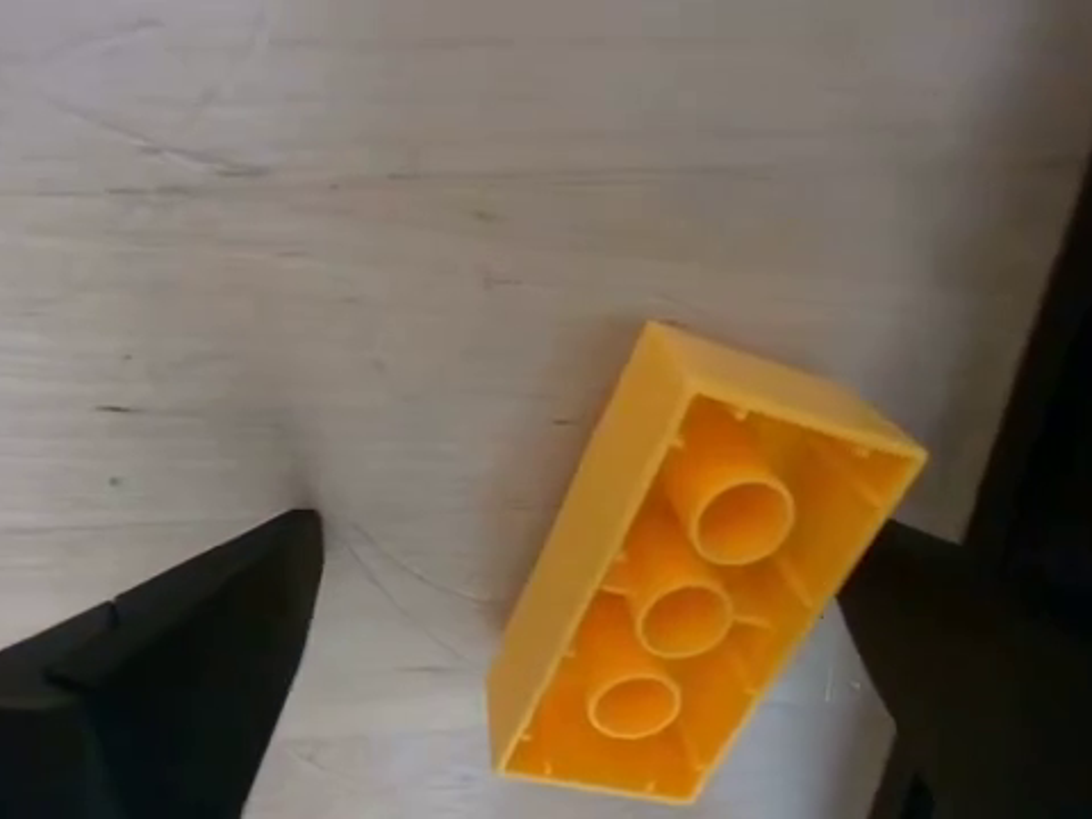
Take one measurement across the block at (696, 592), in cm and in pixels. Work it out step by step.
Real size: about 3.5 cm
Edge pixels: (554, 523), (800, 643)
Size in pixels = sqrt((800 - 554)^2 + (643 - 523)^2) = 274 px
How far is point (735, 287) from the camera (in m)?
0.10
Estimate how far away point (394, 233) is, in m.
0.09
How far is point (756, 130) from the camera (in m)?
0.09
